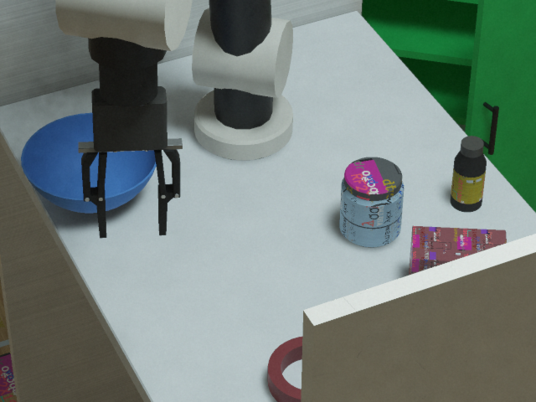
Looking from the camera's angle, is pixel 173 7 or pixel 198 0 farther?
pixel 198 0

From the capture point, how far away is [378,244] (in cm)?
223.5

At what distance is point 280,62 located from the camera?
2.311m

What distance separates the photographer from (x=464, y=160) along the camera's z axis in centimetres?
225.0

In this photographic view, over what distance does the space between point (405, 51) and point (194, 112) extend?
1.118 metres

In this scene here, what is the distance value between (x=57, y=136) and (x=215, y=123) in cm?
22.1

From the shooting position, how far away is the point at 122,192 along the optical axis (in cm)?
223.2

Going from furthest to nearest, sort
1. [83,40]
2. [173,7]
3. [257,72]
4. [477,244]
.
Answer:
1. [83,40]
2. [257,72]
3. [477,244]
4. [173,7]

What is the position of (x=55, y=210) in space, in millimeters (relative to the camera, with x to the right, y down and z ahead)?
(-286, 13, 2298)

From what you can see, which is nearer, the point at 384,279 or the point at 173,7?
the point at 173,7

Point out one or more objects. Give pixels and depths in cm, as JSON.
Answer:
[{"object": "bottle", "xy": [468, 175], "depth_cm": 225.7}]

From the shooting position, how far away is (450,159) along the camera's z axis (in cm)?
238.3

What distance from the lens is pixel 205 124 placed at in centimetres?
238.4

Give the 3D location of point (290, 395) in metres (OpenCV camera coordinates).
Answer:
(0.026, 0.230, 2.014)

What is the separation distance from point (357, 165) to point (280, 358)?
0.304 m

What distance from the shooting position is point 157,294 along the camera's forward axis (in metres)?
2.177

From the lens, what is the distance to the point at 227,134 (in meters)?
2.367

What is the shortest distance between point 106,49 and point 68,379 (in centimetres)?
123.4
